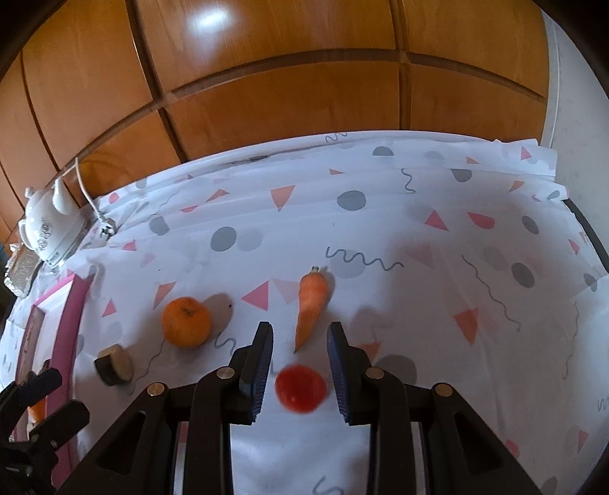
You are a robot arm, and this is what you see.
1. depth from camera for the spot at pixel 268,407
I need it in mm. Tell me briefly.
The spot at pixel 268,407 sits about 128 mm away.
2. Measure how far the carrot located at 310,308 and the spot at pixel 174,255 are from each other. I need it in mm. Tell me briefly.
Estimated: 168 mm.
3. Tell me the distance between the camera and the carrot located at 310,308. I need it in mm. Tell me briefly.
The depth is 160 mm.
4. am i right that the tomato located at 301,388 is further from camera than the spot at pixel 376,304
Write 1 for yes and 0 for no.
0
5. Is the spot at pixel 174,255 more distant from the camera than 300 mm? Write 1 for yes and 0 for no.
0
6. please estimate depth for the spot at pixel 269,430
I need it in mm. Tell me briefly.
It's about 118 mm away.
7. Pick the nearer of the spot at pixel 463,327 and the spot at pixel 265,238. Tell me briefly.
It looks like the spot at pixel 463,327 is nearer.
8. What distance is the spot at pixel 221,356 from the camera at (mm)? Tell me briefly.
156 mm or so.
